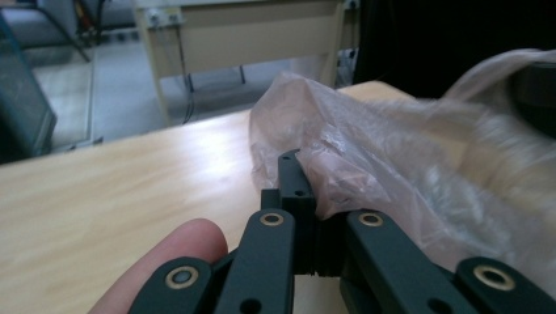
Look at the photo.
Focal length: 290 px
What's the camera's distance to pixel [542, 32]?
It's roughly 752 millimeters from the lens.
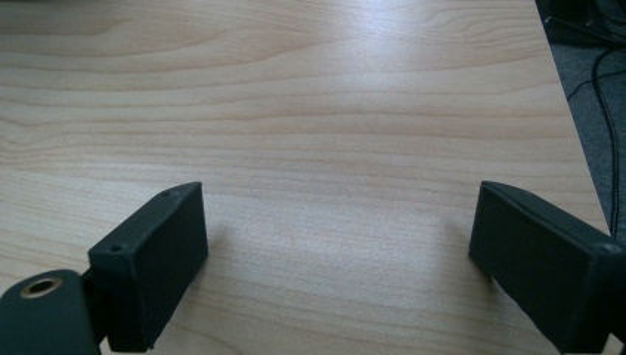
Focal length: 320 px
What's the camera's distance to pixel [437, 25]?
It's roughly 155 millimeters from the lens.
